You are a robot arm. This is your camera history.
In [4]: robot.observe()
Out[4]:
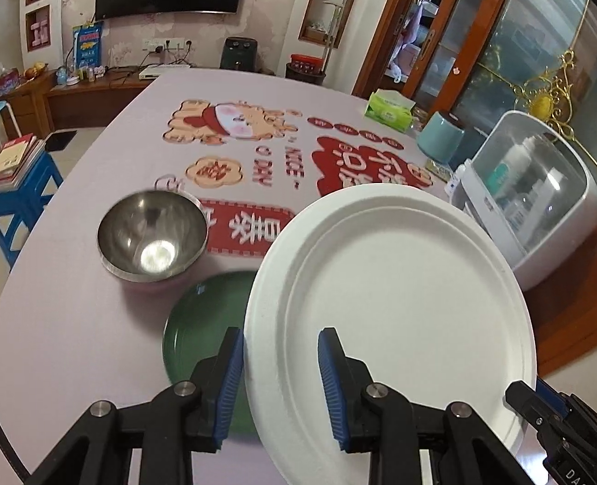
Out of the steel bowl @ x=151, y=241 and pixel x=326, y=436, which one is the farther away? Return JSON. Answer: {"result": "steel bowl @ x=151, y=241"}
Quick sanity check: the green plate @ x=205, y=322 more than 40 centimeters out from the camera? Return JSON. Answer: {"result": false}
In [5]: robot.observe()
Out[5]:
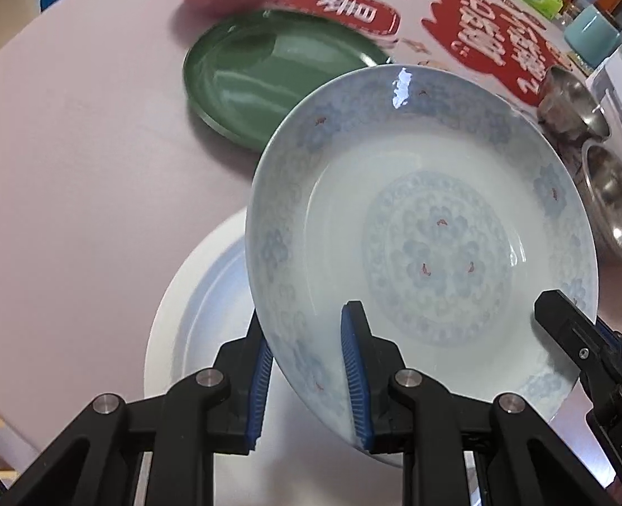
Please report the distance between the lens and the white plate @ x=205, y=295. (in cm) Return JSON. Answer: {"result_cm": 16.8}
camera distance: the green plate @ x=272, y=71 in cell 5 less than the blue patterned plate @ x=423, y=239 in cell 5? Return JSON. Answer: {"result": false}
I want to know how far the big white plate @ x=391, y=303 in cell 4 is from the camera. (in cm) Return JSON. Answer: {"result_cm": 15.4}
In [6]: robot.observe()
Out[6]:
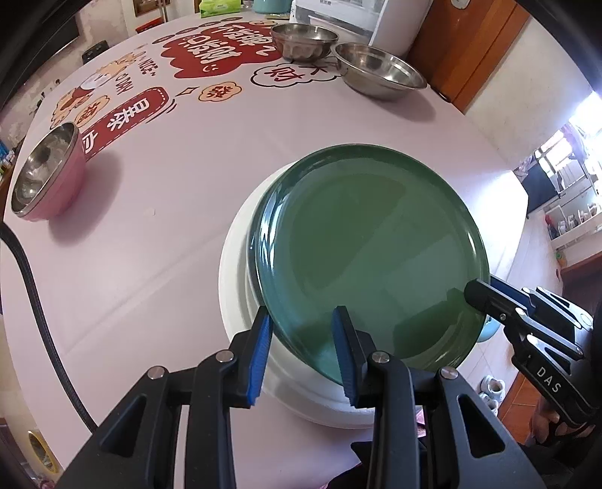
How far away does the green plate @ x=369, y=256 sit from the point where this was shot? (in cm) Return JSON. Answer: {"result_cm": 14.6}
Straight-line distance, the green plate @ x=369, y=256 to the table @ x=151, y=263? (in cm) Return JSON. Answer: {"result_cm": 16.6}
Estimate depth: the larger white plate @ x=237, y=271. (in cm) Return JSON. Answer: {"result_cm": 15.0}
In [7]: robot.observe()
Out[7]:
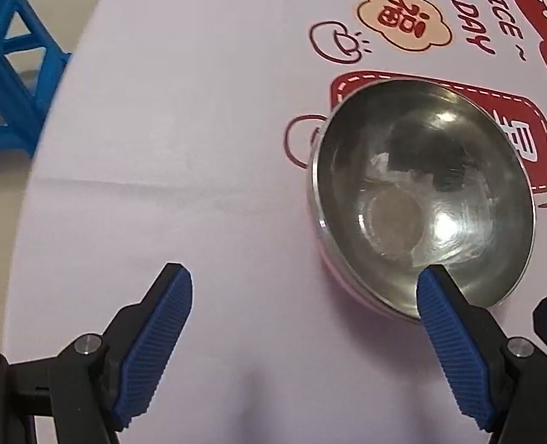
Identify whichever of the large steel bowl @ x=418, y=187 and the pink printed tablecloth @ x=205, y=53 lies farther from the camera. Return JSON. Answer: {"result": "pink printed tablecloth"}
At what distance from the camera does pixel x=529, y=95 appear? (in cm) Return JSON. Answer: {"result_cm": 27.0}
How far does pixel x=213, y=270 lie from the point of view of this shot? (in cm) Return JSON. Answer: {"result_cm": 20.1}
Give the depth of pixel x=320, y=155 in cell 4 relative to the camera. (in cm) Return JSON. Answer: {"result_cm": 54.5}
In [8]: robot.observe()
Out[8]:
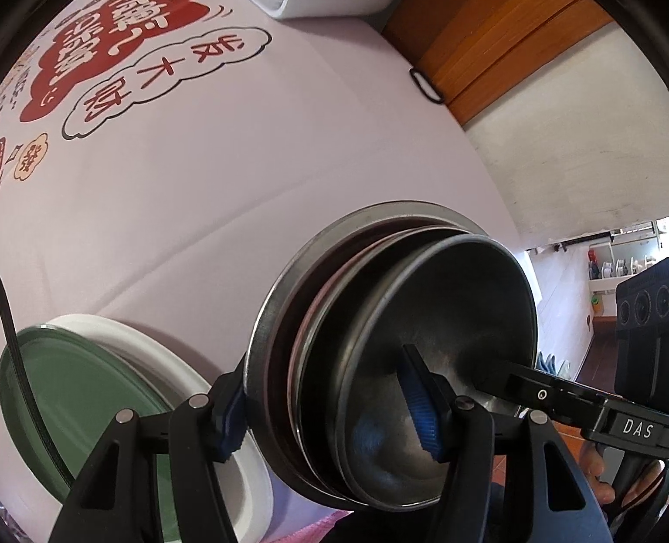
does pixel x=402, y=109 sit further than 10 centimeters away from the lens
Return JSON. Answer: {"result": true}
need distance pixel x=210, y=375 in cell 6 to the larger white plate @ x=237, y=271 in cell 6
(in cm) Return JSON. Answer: {"result_cm": 9.0}
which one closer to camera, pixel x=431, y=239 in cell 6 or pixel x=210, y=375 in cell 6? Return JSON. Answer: {"result": "pixel x=210, y=375 in cell 6"}
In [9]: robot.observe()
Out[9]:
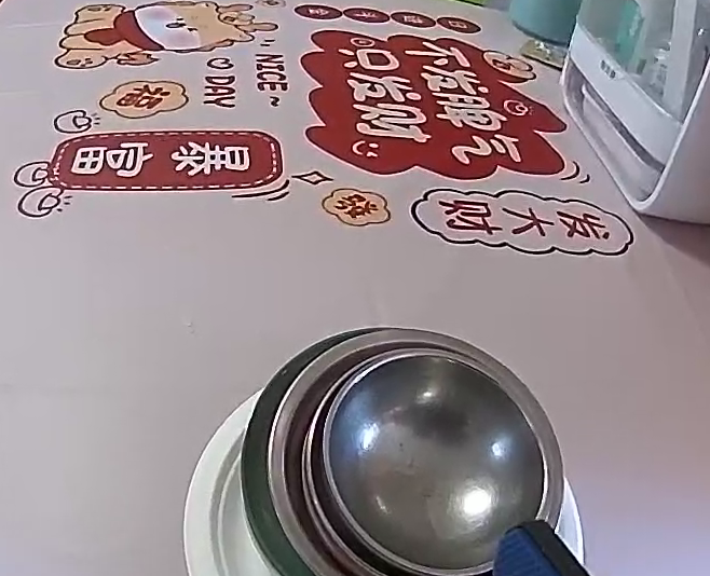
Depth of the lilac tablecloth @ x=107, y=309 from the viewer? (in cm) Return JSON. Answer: {"result_cm": 44.2}
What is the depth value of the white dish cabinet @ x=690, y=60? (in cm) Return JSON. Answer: {"result_cm": 52.1}
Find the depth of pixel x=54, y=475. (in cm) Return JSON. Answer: {"result_cm": 34.6}
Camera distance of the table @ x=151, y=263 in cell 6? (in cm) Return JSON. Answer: {"result_cm": 16.0}
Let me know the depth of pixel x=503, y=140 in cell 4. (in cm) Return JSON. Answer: {"result_cm": 42.0}
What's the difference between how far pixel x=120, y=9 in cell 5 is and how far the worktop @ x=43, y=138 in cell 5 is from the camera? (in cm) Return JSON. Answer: {"result_cm": 6.2}
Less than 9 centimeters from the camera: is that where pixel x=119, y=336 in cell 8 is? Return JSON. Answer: {"result": false}
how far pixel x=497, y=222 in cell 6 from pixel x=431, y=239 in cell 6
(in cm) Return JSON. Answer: {"result_cm": 18.8}
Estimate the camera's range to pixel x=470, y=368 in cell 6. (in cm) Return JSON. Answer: {"result_cm": 16.4}
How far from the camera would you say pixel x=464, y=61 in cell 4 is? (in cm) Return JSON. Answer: {"result_cm": 64.3}
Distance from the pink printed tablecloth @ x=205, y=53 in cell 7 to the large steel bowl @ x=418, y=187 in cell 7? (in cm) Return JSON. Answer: {"result_cm": 16.9}
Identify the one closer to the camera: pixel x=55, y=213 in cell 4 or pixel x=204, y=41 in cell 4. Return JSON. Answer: {"result": "pixel x=55, y=213 in cell 4"}
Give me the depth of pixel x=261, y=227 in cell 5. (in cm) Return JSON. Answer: {"result_cm": 11.1}
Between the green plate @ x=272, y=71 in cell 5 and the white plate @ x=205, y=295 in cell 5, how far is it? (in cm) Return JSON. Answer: {"result_cm": 18.0}
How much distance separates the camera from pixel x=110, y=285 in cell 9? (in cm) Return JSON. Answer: {"result_cm": 45.9}
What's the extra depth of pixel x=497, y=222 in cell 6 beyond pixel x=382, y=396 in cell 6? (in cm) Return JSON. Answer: {"result_cm": 17.2}
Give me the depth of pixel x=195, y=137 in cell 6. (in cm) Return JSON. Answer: {"result_cm": 20.4}
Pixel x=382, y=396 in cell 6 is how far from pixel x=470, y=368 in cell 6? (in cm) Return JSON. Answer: {"result_cm": 19.3}
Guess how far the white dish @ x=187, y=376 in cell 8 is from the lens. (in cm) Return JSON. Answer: {"result_cm": 12.7}
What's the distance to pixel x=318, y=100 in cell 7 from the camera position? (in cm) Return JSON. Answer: {"result_cm": 23.8}
